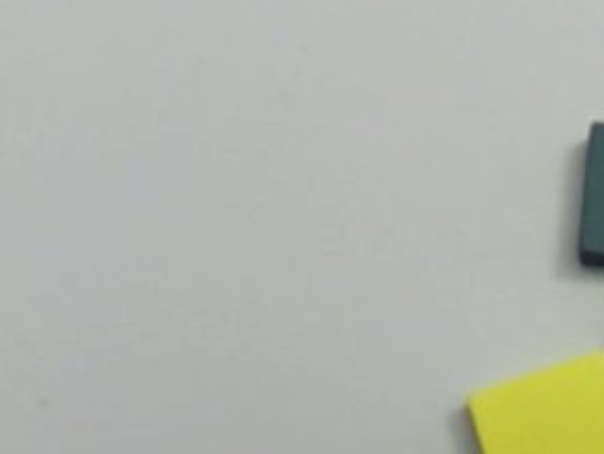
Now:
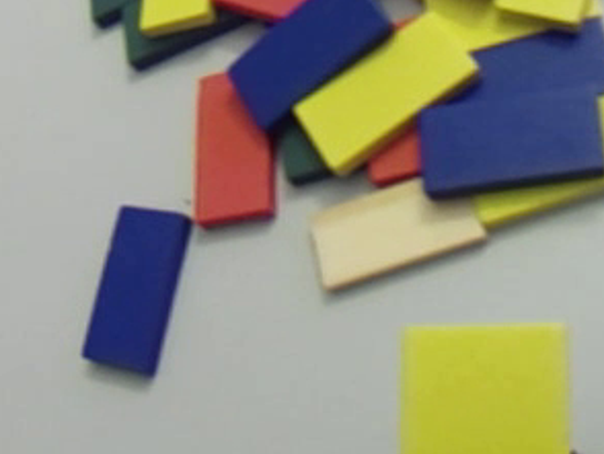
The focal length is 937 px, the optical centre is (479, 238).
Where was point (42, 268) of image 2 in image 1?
out of view
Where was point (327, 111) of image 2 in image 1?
out of view
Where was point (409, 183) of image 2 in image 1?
out of view
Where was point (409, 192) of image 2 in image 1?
out of view
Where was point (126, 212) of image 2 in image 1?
out of view
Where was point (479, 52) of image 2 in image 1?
out of view
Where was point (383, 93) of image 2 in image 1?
out of view
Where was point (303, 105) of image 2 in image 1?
out of view
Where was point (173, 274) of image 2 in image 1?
out of view
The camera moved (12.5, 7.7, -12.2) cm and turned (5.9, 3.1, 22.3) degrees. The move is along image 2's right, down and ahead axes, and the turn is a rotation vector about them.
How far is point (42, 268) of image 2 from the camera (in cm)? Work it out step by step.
Match in image 1: out of view, so can't triangulate
Estimated depth ≈ 24.2 cm
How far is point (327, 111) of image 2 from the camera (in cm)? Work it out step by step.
Match in image 1: out of view, so can't triangulate
Estimated depth ≈ 22.2 cm
